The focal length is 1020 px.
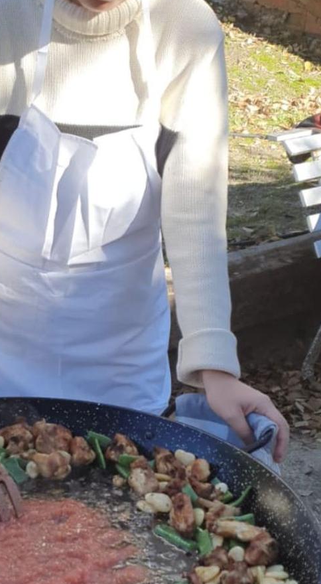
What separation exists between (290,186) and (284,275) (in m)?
1.46

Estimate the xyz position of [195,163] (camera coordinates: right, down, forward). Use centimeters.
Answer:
(7, -25, 208)

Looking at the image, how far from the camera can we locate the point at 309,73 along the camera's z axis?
304 inches

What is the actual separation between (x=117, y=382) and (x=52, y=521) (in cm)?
64

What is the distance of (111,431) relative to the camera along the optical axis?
1.89 m

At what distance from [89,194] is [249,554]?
87 cm

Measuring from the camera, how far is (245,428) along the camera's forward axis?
185cm

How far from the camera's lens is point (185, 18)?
2067mm

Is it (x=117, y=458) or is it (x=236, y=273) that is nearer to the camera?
(x=117, y=458)

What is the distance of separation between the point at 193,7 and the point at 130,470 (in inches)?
36.9

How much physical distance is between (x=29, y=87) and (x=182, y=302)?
521mm

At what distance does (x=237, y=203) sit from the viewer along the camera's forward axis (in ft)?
18.4

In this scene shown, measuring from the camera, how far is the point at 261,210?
5.51m

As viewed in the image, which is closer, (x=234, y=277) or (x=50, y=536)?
(x=50, y=536)

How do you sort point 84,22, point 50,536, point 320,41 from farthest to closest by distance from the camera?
point 320,41 → point 84,22 → point 50,536

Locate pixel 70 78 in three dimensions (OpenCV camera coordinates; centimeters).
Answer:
(-18, -42, 206)

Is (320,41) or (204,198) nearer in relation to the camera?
(204,198)

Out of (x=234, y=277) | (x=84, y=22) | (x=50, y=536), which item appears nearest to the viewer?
(x=50, y=536)

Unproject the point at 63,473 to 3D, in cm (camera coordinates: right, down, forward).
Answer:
(-17, 31, 175)

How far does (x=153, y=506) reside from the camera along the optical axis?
5.51 ft

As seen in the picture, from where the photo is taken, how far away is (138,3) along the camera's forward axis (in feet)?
6.60

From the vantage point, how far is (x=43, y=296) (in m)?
2.17

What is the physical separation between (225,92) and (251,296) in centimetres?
239
